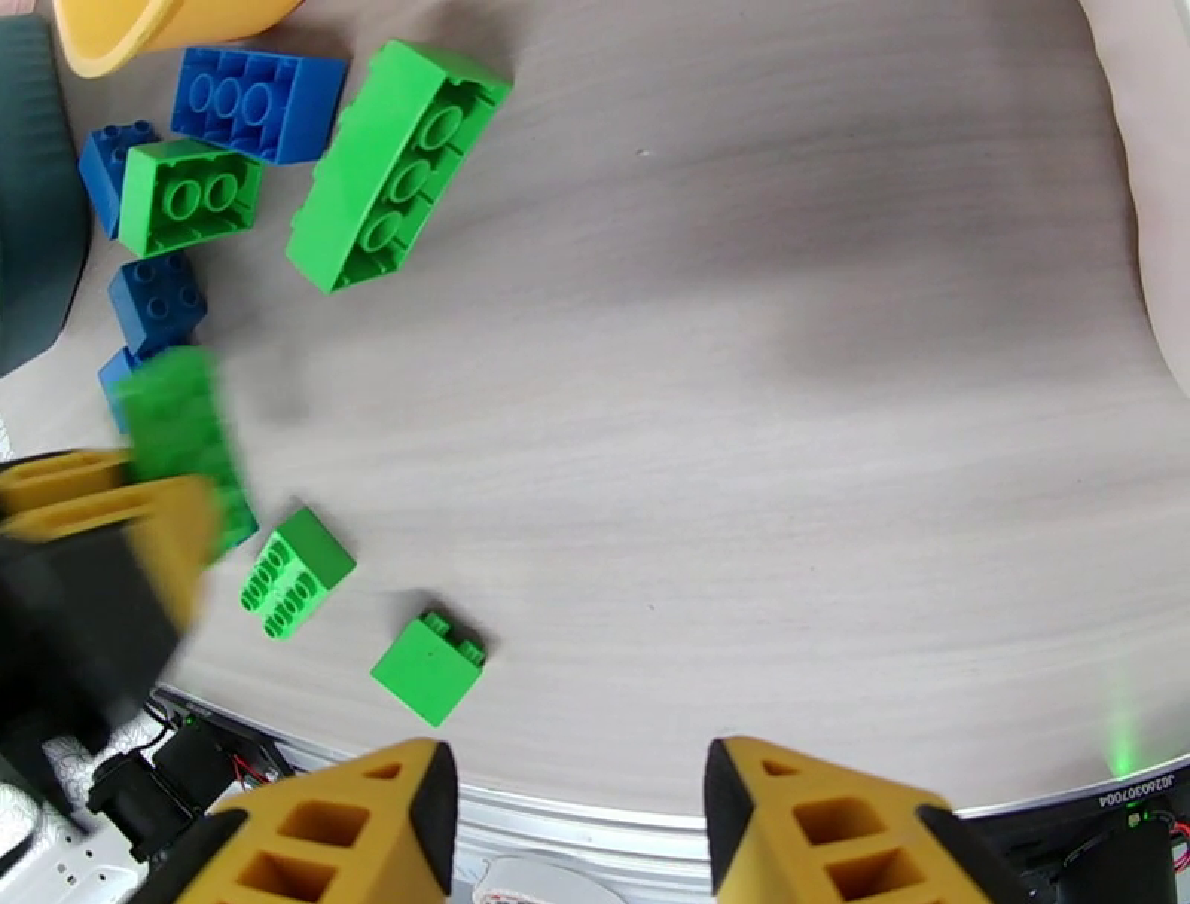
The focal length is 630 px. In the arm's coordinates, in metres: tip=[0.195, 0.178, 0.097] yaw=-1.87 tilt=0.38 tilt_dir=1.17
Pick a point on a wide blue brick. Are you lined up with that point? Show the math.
Wide blue brick: at (262, 104)
Where the gripper would land: (720, 514)
Offset right in the picture ~ -0.128 m
Offset up in the picture ~ 0.116 m
Picture right, in the arm's axes = (cos(yaw), sin(yaw)) = (cos(-1.87), sin(-1.87)) = (-0.295, -0.956)
Picture up, in the arm's axes = (-sin(yaw), cos(yaw)) = (0.956, -0.295)
Move = offset right * picture right + offset up * picture up = -0.128 * (-0.295, -0.956) + 0.116 * (0.956, -0.295) = (0.149, 0.088) m
Target = tip + move = (0.195, 0.178) + (0.149, 0.088) = (0.344, 0.266) m
Length of the move = sqrt(0.149**2 + 0.088**2) = 0.173 m
Lined up (within 0.02 m)? 0.173 >= 0.02, so no
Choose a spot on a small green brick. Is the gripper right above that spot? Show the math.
Small green brick: at (427, 669)
Where the gripper would land: (720, 514)
Offset right in the picture ~ -0.090 m
Offset up in the picture ~ -0.071 m
Picture right, in the arm's axes = (cos(yaw), sin(yaw)) = (cos(-1.87), sin(-1.87)) = (-0.295, -0.956)
Picture up, in the arm's axes = (-sin(yaw), cos(yaw)) = (0.956, -0.295)
Move = offset right * picture right + offset up * picture up = -0.090 * (-0.295, -0.956) + (-0.071) * (0.956, -0.295) = (-0.041, 0.107) m
Target = tip + move = (0.195, 0.178) + (-0.041, 0.107) = (0.154, 0.285) m
Length of the move = sqrt((-0.041)**2 + 0.107**2) = 0.115 m
Lined up (within 0.02 m)? 0.115 >= 0.02, so no
